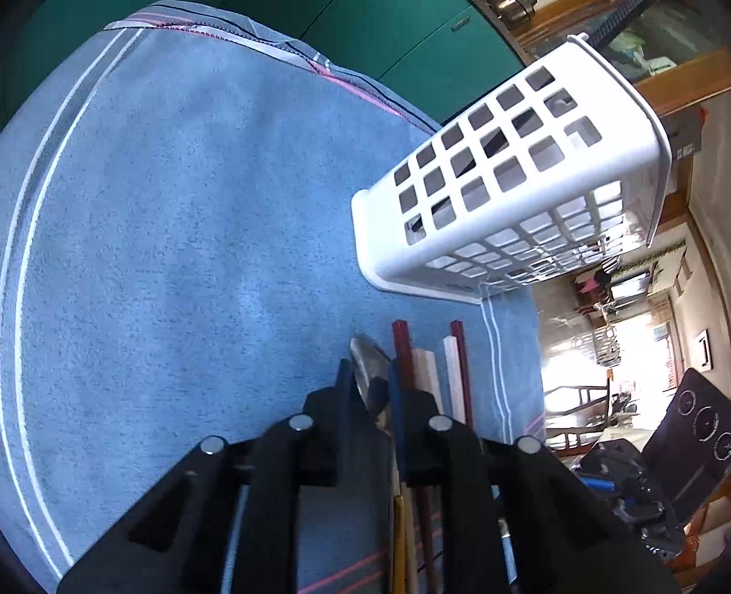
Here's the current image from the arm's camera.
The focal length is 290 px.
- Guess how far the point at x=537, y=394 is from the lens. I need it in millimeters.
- Estimated at 284 mm.
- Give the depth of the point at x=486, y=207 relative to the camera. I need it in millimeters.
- 103 mm.
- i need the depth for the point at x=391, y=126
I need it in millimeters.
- Roughly 222 mm.
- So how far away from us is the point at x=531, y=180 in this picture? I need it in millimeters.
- The point at x=531, y=180 sits about 88 mm away.
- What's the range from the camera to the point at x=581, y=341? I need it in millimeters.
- Maybe 2859 mm.
